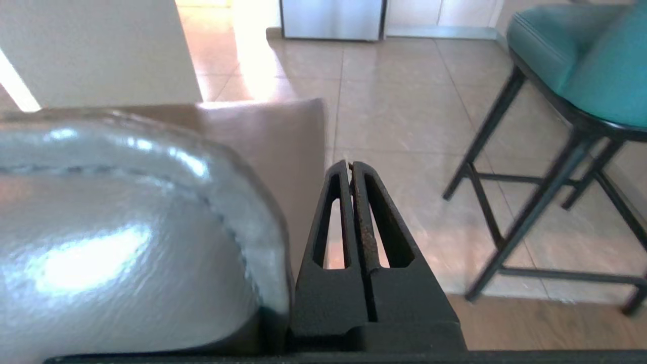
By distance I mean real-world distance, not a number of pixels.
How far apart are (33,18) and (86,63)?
122mm

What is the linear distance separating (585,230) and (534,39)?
0.742 metres

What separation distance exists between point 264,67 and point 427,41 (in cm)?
111.4

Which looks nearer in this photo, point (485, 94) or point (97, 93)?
point (97, 93)

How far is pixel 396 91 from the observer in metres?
1.686

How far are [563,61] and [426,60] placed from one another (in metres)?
1.518

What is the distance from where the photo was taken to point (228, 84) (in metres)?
1.716

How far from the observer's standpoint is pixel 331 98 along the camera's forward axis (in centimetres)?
163.0

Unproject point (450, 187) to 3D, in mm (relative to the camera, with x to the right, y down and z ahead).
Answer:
(420, 19, 1094)

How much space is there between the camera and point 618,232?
1.037 metres

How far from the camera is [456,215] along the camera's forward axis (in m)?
1.084

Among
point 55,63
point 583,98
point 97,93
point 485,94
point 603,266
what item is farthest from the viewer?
point 485,94

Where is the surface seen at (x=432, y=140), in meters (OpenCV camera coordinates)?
(0.456, -0.178, 1.386)

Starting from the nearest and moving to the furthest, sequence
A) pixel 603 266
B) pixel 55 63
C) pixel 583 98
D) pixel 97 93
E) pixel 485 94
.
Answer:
pixel 583 98, pixel 55 63, pixel 97 93, pixel 603 266, pixel 485 94

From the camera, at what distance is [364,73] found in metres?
1.824

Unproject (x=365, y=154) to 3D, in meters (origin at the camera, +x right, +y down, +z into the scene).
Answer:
(0.161, -0.110, 1.313)

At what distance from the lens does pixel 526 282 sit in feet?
2.973

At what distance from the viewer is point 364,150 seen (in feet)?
4.355

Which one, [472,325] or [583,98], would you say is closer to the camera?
[583,98]

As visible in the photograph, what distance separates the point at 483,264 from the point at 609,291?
0.330 m

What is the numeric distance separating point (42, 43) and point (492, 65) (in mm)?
2045

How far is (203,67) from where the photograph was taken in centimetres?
185.0

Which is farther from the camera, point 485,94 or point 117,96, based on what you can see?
point 485,94
